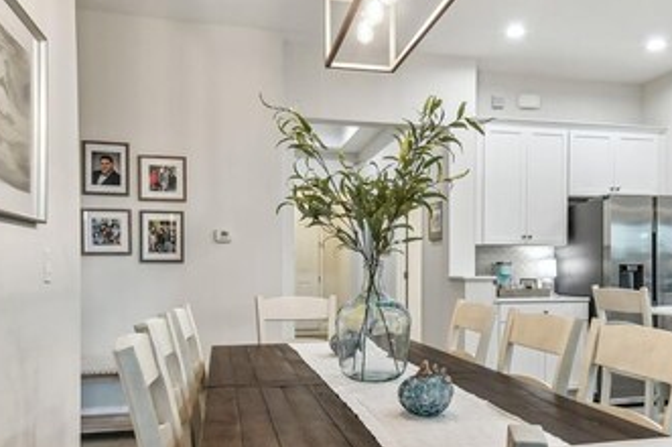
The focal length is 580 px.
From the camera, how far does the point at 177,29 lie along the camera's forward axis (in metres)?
4.25

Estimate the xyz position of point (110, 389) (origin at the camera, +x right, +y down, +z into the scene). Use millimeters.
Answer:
(-1550, 1158, 3984)

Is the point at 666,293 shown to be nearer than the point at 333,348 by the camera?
No

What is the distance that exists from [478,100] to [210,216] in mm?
2597

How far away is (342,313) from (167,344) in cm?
54

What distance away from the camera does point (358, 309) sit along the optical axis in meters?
1.80

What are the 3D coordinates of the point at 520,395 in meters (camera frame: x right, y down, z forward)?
(0.51, 0.47, 1.52)

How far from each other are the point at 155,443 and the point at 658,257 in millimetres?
4680

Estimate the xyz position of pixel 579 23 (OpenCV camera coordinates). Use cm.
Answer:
(176, -142, 421)

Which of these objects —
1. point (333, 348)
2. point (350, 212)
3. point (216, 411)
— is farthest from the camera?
point (333, 348)

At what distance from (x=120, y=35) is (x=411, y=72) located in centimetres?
218

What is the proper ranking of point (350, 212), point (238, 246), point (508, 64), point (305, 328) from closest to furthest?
1. point (350, 212)
2. point (238, 246)
3. point (508, 64)
4. point (305, 328)

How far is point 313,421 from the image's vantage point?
132 cm

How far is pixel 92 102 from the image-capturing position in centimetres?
409

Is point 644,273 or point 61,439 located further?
point 644,273

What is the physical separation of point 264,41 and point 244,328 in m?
2.10

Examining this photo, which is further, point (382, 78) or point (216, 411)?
point (382, 78)

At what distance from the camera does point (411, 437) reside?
1.18 meters

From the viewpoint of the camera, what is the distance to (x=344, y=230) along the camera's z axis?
1760mm

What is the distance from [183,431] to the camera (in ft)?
5.20

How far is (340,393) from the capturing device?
160 centimetres

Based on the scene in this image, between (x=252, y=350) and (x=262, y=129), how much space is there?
2.27m

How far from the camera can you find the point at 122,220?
4.09 m
